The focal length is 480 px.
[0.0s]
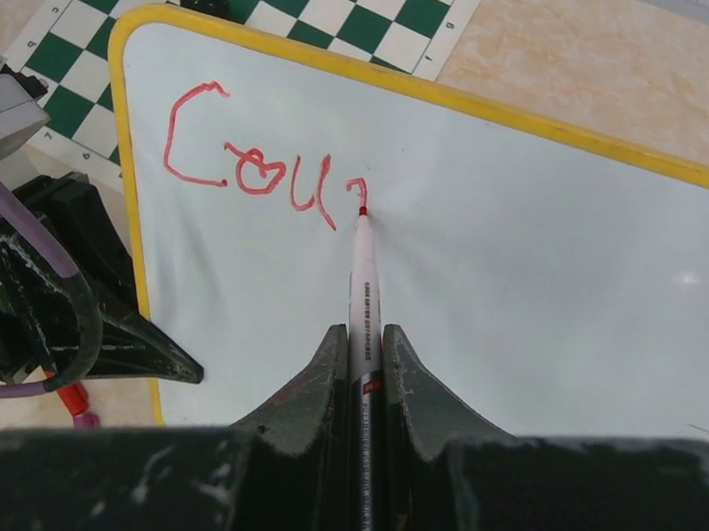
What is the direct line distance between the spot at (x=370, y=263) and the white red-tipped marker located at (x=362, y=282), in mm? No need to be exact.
13
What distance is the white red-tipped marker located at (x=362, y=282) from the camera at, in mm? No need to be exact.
147
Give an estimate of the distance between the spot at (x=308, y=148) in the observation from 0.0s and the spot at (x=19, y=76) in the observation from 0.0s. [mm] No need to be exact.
143
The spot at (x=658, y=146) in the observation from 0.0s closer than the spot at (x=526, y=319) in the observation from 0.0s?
No
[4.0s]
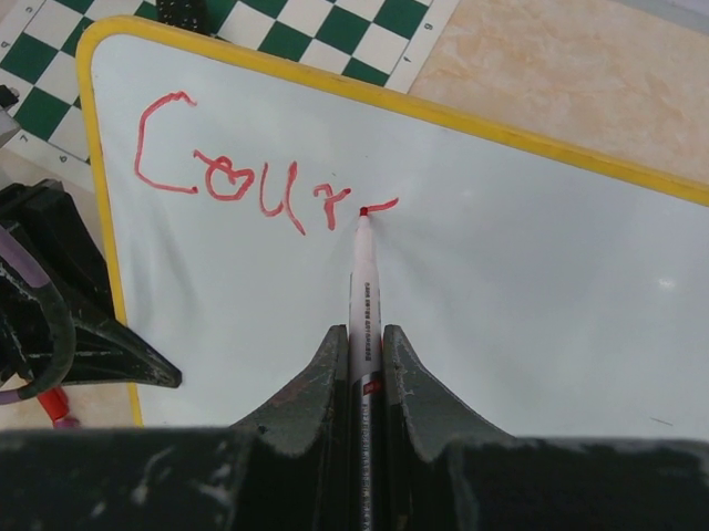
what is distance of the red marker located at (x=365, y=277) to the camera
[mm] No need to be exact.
157
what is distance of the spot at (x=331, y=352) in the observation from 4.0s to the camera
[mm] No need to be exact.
109
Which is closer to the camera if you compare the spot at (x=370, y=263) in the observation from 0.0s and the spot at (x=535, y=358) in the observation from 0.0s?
spot at (x=370, y=263) in the observation from 0.0s
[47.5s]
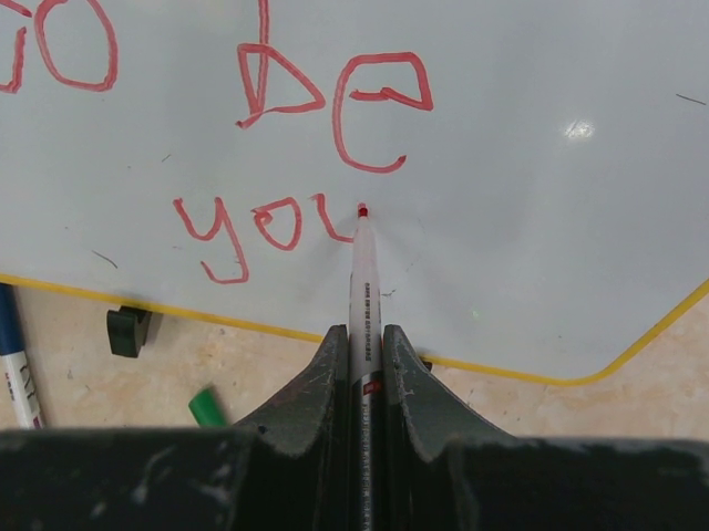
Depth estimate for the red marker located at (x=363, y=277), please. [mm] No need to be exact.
158
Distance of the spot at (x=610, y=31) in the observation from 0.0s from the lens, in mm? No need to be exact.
399
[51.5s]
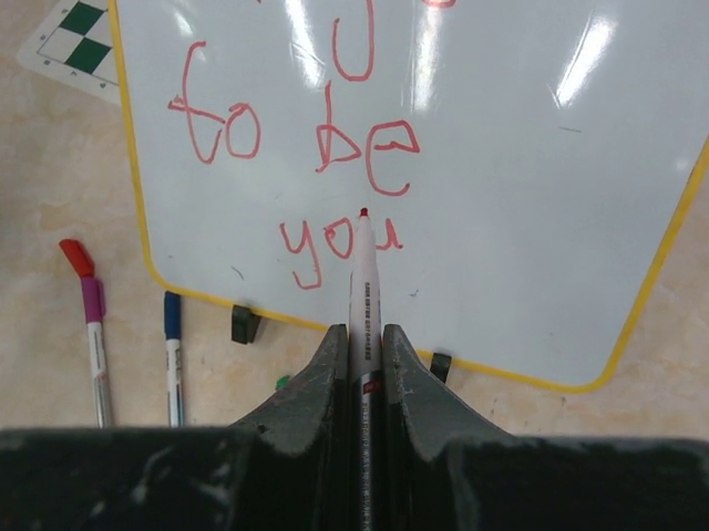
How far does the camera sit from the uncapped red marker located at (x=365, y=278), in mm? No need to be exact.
159
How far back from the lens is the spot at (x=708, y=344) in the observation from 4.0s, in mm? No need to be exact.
182
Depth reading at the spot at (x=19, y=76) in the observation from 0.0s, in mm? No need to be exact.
222
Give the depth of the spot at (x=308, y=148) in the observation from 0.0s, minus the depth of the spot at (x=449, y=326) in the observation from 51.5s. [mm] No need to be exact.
-140
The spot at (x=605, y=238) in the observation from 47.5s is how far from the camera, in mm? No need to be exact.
189
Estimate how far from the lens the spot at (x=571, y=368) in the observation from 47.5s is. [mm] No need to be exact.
259
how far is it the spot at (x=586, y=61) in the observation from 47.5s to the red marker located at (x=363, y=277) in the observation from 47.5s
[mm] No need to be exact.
96
